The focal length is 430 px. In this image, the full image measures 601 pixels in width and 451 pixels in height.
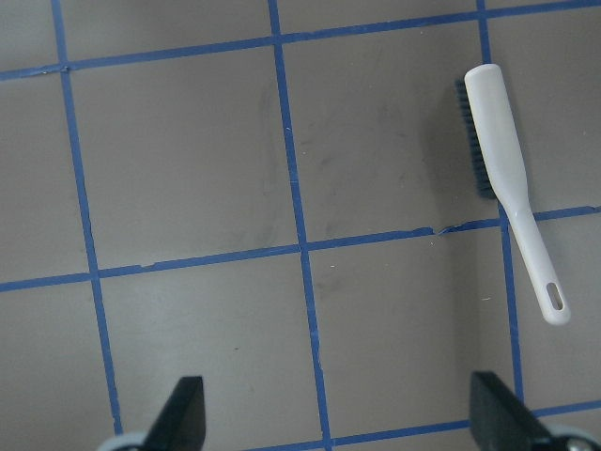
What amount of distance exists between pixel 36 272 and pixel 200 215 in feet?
0.665

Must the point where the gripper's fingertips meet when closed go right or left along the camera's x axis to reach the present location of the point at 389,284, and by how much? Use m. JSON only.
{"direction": "right", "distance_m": 0.088}

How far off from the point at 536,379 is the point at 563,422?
0.067 metres

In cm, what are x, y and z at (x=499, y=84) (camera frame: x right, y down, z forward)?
(20.0, -14.4, 45.0)

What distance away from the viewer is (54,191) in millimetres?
498

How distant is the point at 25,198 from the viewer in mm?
498

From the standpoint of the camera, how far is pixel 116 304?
50.9cm

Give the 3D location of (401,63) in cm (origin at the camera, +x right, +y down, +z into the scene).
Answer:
(10.9, -18.3, 49.7)

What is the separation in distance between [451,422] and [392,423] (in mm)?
71

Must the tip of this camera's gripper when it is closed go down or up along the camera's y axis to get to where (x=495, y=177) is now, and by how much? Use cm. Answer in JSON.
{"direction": "up", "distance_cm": 10.8}

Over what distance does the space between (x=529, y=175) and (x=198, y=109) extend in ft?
1.288

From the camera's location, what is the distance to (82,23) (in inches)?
19.21

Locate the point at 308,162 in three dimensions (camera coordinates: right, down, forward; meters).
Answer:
(0.003, -0.070, 0.503)

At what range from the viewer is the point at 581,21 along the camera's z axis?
1.632 feet

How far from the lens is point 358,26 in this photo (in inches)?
19.44

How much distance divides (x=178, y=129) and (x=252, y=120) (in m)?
0.084

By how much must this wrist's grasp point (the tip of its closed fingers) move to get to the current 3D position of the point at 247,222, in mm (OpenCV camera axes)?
(-79, -61, 347)

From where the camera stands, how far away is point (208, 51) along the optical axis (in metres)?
0.493

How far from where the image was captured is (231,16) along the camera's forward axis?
49.0cm

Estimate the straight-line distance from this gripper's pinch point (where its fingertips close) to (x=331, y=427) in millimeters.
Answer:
410

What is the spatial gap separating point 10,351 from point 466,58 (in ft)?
2.077

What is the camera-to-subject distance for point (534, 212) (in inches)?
20.21
